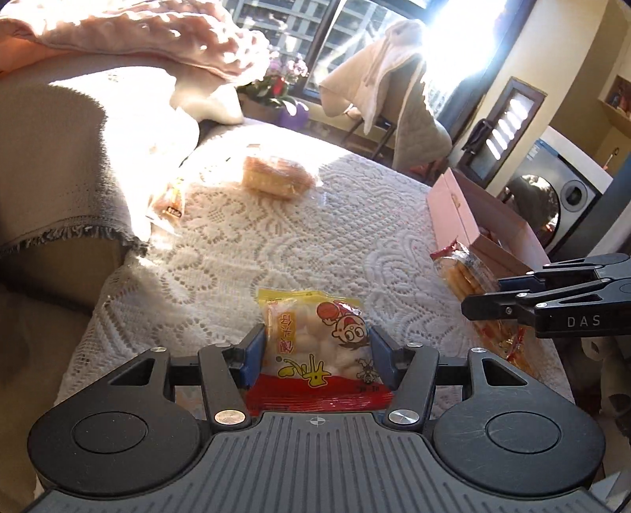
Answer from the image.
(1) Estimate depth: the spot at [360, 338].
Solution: It's 0.131 m away.
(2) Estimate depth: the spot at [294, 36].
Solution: It's 1.767 m away.
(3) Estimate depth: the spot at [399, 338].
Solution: It's 0.234 m away.
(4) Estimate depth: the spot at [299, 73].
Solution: It's 1.568 m away.
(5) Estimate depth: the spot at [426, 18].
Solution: It's 1.476 m away.
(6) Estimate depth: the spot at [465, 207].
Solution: It's 0.339 m away.
